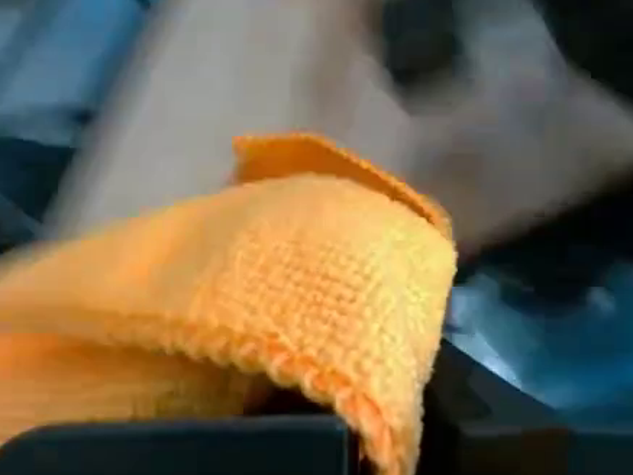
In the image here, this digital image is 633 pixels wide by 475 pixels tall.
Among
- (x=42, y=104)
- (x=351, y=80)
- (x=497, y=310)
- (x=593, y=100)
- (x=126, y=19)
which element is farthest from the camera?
(x=126, y=19)

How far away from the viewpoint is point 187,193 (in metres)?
0.205

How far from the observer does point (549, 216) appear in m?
0.163

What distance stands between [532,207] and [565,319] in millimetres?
42

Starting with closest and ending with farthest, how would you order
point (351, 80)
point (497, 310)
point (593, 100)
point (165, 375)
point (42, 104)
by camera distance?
point (165, 375)
point (497, 310)
point (593, 100)
point (351, 80)
point (42, 104)

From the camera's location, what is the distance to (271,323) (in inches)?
2.49

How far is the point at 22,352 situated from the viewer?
0.256ft

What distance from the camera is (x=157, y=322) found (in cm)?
6.6

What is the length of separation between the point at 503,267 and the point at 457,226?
22 millimetres

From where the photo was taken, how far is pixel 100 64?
0.278 m

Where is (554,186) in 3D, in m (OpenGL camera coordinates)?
(0.088, 0.019, -0.169)

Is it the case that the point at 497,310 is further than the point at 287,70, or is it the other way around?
the point at 287,70

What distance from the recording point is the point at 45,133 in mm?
245

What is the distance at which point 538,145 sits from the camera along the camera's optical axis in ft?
0.595

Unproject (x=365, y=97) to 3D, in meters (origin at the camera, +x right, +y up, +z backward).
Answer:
(0.023, 0.065, -0.218)

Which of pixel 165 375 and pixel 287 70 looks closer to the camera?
pixel 165 375

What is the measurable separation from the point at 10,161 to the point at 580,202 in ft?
0.777

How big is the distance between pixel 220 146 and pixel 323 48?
0.261ft

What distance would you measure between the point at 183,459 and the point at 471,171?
167 millimetres

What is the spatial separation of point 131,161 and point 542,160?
0.180m

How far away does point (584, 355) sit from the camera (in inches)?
5.53

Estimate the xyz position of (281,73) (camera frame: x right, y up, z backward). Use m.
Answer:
(-0.017, 0.084, -0.242)

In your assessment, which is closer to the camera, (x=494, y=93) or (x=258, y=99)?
(x=494, y=93)
